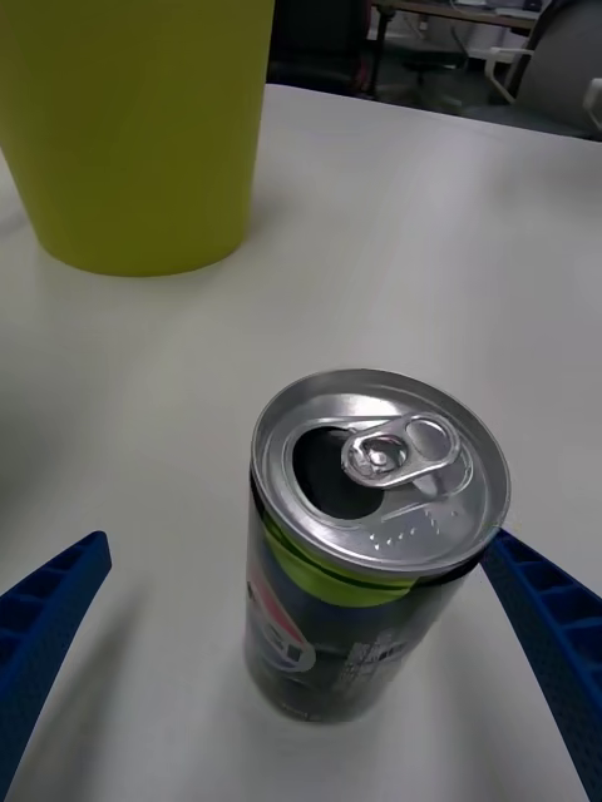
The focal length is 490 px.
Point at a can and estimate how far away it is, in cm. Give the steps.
Location: (360, 516)
Opposite edges: (249, 542), (483, 550)
Size in the image = sqrt((483 - 249)^2 + (550 - 542)^2) = 234 px
Real size: about 4.8 cm
Depth = focal length * real size / size in the image = 490 * 4.8 / 234 = 10.1 cm
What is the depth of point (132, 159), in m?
0.27
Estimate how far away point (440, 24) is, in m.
3.12
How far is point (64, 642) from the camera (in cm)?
12.2
